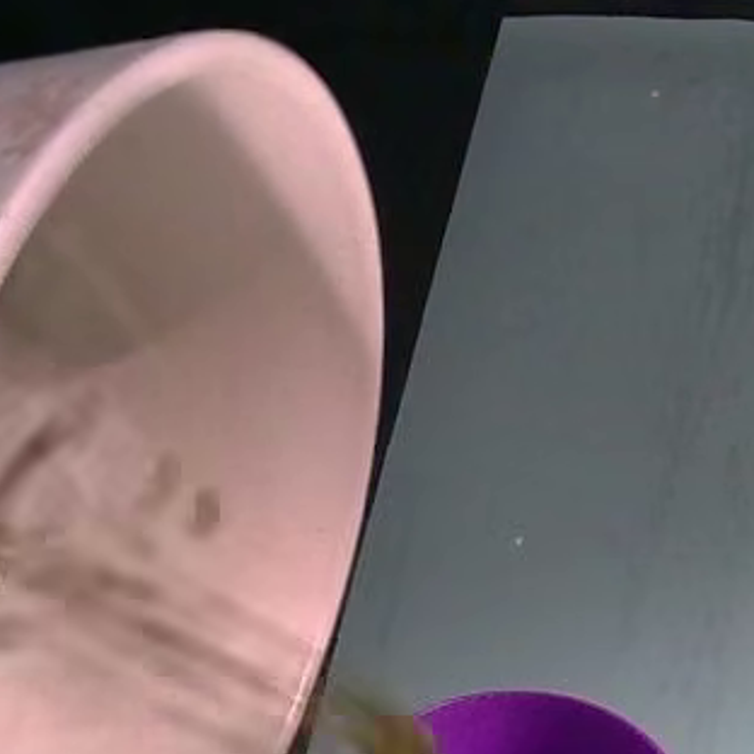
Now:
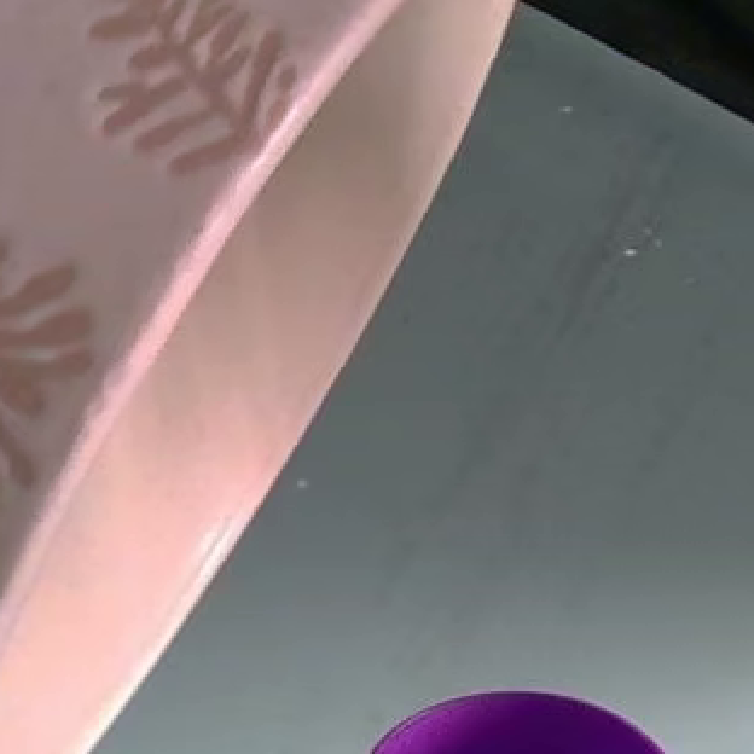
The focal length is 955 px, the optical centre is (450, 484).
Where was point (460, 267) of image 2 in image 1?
[603, 282]
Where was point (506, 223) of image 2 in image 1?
[634, 224]
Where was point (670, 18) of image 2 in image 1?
out of view
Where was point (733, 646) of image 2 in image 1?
out of view
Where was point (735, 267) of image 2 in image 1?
out of view
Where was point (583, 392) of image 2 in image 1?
out of view
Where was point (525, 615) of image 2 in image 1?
out of view
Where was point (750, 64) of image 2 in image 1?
out of view
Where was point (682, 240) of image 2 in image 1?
out of view
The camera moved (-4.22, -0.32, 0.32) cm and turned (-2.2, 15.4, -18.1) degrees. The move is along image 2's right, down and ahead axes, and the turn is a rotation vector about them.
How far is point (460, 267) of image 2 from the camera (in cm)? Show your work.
In image 1: (603, 282)
Lens distortion: small
With the camera's turn undone = (603, 282) rotated by (2.2, -15.4, 18.1) degrees = (410, 264)
Shift in x = 410 − 460 = -50 px
Pixels from centre = 410 − 450 = -40 px
Depth = (focal length × move right − pixels from centre × move ahead) / shift = (955 × (-4.22) − (-40) × 0.32) / (-50) = (-4030.1 − (-12.8)) / (-50) = -4017.3 / (-50) = 80.3 cm
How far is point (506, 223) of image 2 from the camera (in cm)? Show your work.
In image 1: (634, 224)
Lens distortion: small
With the camera's turn undone = (634, 224) rotated by (2.2, -15.4, 18.1) degrees = (456, 221)
Shift in x = 456 − 506 = -50 px
Pixels from centre = 456 − 450 = 6 px
Depth = (focal length × move right − pixels from centre × move ahead) / shift = (955 × (-4.22) − 6 × 0.32) / (-50) = (-4030.1 − 1.92) / (-50) = -4032.02 / (-50) = 80.6 cm
